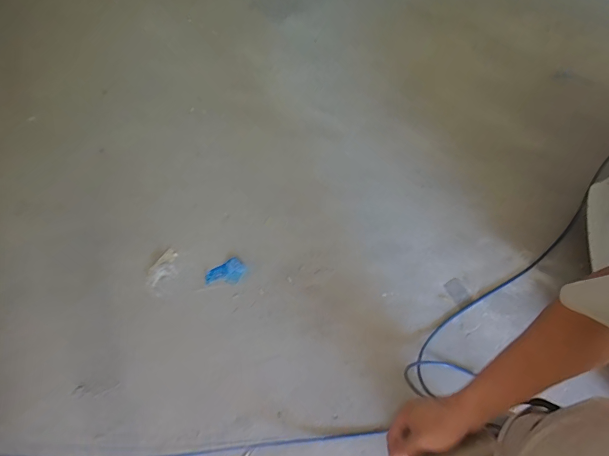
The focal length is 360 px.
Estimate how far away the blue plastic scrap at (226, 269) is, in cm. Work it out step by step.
Edges: (206, 284), (244, 263)
Physical size ≈ 18.9 cm
Size in pixels = sqrt((244 - 206)^2 + (284 - 263)^2) = 43 px
Depth = focal length * physical size / size in pixels = 360 * 18.9 / 43 = 158.2 cm
